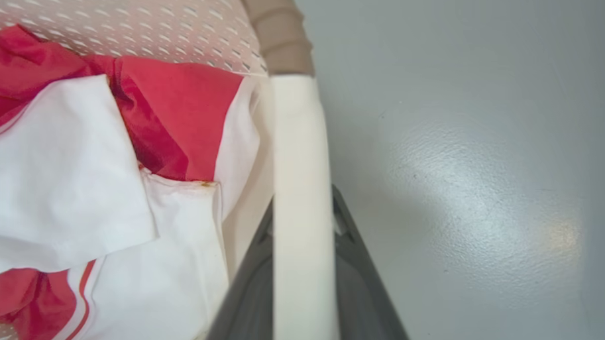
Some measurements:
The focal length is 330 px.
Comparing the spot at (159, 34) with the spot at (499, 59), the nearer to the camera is the spot at (159, 34).
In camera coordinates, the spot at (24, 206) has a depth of 0.157 meters.
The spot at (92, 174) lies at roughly 0.168 meters from the camera.
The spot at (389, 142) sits 0.207 meters from the camera.
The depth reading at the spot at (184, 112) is 0.170 meters.
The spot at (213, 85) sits 0.171 meters from the camera.
